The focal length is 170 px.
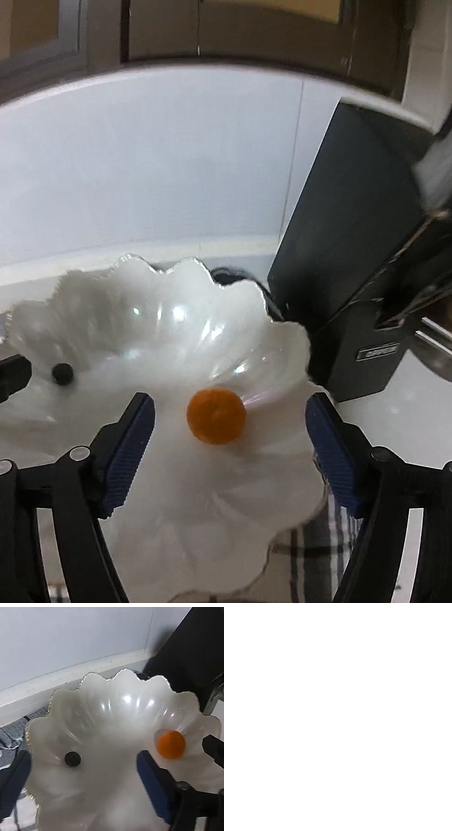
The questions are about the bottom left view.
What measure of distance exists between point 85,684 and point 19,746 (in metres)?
0.14

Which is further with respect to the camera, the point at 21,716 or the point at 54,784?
the point at 21,716

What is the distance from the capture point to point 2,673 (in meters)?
0.20

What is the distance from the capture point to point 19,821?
16.6 centimetres

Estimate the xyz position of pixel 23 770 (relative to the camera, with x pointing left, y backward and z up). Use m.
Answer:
(0.054, -0.090, -0.034)

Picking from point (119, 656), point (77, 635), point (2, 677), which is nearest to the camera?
point (2, 677)

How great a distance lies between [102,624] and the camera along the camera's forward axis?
243 mm

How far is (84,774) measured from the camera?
0.22 metres

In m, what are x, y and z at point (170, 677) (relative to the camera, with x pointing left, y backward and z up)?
(-0.114, -0.300, 0.077)

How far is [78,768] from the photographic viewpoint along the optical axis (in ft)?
0.73

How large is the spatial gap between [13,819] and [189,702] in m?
0.32

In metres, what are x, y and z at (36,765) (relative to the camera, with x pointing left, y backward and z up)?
(0.085, -0.173, -0.056)

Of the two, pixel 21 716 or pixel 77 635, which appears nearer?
pixel 77 635

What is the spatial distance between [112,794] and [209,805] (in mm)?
164

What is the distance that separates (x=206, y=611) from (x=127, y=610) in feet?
0.46

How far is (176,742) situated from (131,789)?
9.3 cm

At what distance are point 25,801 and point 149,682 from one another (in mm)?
268

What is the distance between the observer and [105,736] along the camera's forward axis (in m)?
0.26

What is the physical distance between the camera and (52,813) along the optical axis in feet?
0.49

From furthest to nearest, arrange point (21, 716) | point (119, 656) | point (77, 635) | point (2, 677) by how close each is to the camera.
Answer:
1. point (119, 656)
2. point (21, 716)
3. point (77, 635)
4. point (2, 677)

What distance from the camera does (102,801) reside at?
200mm

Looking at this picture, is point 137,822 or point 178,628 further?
point 178,628

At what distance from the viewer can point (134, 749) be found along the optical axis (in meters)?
0.26
